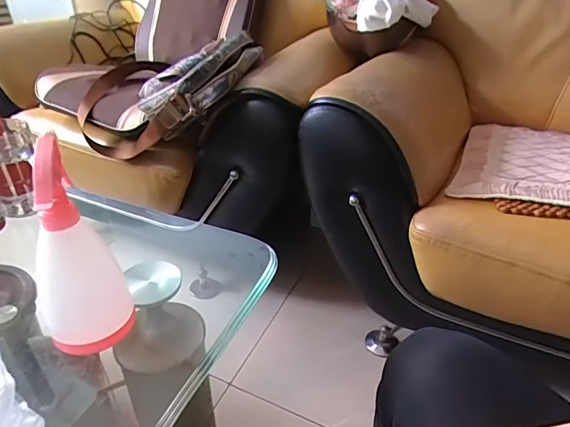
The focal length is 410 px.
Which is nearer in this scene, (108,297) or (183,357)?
(108,297)

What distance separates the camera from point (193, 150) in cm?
90.0

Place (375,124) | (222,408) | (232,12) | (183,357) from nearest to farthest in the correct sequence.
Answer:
(183,357)
(375,124)
(222,408)
(232,12)

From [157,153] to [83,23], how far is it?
835mm

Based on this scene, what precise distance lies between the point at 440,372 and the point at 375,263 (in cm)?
49.1

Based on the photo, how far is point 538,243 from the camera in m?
0.64

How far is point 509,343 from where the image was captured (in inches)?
31.44

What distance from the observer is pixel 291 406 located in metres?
0.87

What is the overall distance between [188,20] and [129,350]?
1.00 m

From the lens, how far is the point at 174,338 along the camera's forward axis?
21.81 inches

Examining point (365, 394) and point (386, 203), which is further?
point (365, 394)

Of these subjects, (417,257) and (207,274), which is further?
(207,274)

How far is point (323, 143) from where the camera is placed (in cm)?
73.5

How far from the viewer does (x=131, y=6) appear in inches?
61.29

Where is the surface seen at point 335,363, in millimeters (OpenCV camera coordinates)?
(117, 348, 963)

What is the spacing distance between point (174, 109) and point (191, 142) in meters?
0.13

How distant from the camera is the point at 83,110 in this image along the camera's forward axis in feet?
3.12

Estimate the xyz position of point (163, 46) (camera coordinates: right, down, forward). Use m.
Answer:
(-0.364, -0.504, 1.248)

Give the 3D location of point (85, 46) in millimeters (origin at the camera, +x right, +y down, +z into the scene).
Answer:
(-655, -549, 1365)

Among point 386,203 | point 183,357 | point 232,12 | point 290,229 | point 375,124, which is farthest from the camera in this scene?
point 232,12

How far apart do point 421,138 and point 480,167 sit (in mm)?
141

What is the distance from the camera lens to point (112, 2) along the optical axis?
5.100 feet

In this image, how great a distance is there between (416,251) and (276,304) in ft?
1.55
